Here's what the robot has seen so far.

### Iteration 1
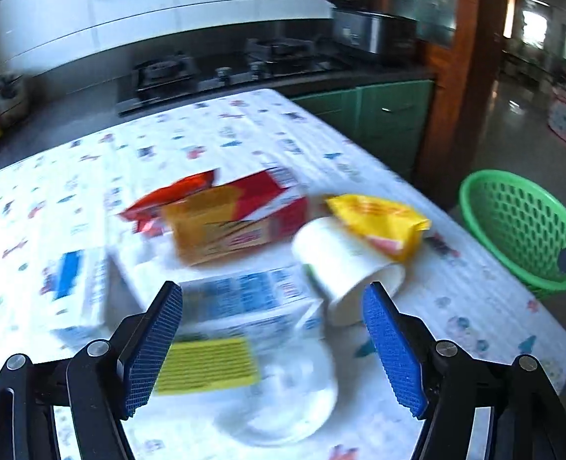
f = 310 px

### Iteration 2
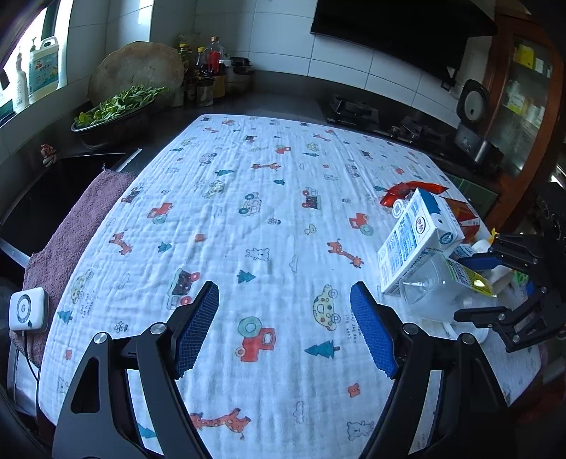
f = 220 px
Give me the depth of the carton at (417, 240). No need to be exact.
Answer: 7 in
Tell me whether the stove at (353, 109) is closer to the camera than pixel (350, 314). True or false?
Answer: False
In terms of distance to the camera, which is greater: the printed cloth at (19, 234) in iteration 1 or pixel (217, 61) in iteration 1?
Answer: Pixel (217, 61) in iteration 1
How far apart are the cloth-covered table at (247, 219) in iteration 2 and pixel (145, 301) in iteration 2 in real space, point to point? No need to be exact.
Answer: 6 in
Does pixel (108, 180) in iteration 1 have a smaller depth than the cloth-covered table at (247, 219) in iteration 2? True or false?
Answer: False
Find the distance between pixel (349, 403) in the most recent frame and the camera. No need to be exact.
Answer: 5 in
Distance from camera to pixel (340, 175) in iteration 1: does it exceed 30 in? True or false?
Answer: False
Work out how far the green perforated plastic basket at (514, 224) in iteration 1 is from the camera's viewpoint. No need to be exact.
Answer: 19 in
